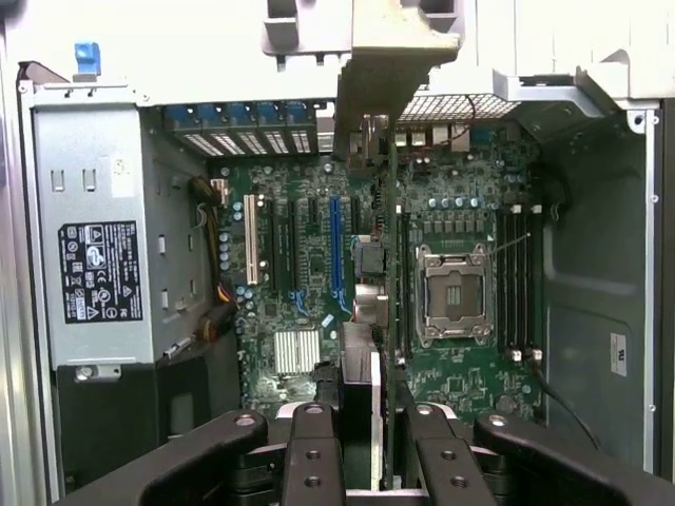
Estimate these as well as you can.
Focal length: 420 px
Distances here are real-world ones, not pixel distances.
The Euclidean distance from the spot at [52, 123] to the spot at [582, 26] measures 19 inches.
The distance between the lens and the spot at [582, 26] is 17 inches.
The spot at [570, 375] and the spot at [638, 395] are 4 inches apart.
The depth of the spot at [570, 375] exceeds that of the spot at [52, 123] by 5 inches.
